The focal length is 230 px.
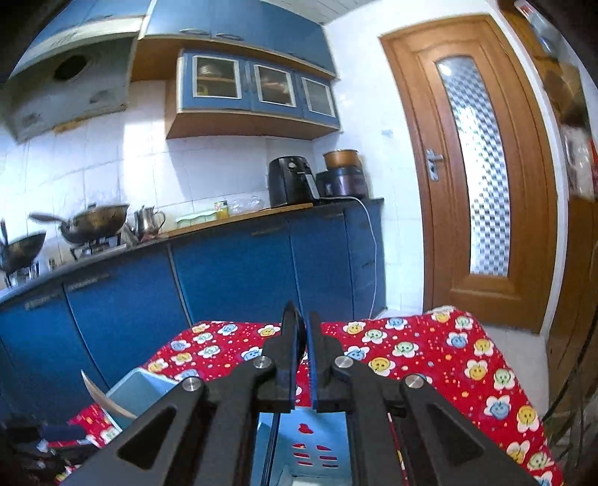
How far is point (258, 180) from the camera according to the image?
1.364m

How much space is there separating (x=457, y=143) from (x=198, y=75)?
4.495 ft

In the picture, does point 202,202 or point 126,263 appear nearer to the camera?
point 126,263

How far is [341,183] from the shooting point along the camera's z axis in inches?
50.75

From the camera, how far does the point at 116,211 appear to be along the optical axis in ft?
2.022

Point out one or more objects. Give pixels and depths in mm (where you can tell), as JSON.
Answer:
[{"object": "basket", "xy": [138, 381], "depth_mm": 146}, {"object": "stick", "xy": [275, 430]}]

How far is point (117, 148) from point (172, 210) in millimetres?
481

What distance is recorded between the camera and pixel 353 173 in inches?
50.22

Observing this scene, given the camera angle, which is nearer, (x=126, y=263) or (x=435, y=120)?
(x=126, y=263)

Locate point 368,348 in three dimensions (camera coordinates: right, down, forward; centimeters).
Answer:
(10.1, 13.0, 30.8)

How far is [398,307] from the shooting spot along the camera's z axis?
149.3cm

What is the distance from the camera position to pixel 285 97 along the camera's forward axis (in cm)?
107.1

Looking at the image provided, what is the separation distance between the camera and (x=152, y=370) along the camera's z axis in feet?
0.969

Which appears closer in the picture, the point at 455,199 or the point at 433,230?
the point at 455,199

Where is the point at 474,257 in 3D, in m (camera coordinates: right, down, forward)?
(0.995, -0.014, 1.031)

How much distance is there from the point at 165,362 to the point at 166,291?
0.348m

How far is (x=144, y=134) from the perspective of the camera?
0.868m

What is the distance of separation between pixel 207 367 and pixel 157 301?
402 mm
